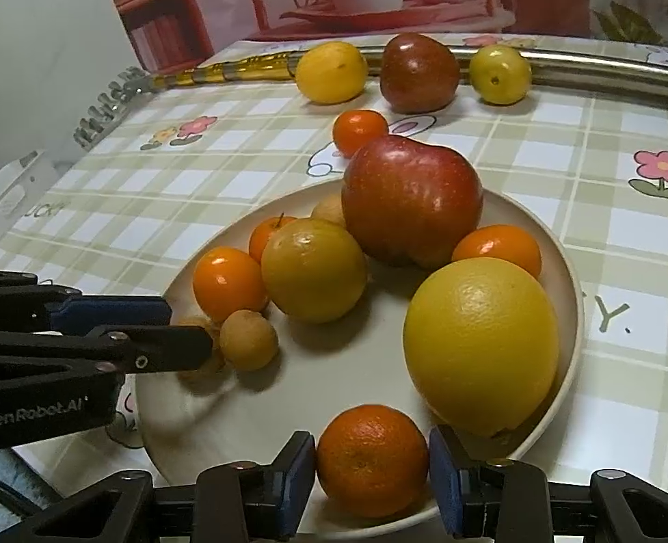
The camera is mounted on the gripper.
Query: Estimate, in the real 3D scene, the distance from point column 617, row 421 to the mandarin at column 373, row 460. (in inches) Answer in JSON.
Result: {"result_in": 4}
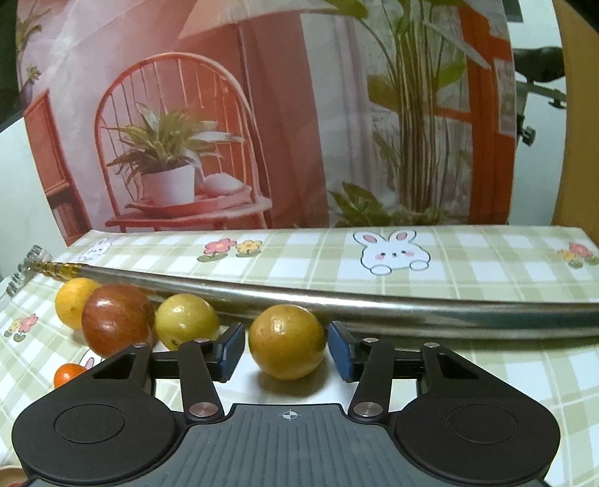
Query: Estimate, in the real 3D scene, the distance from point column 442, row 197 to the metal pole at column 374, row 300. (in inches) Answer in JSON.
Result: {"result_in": 15}
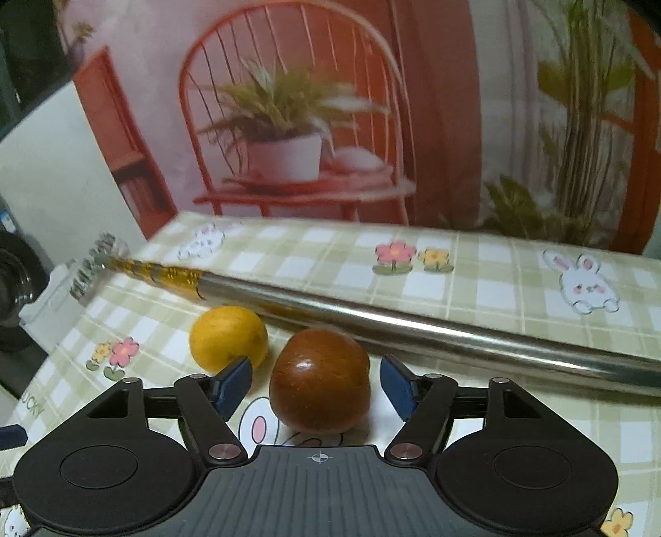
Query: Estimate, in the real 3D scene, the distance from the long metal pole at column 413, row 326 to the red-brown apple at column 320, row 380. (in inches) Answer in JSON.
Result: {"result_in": 3}
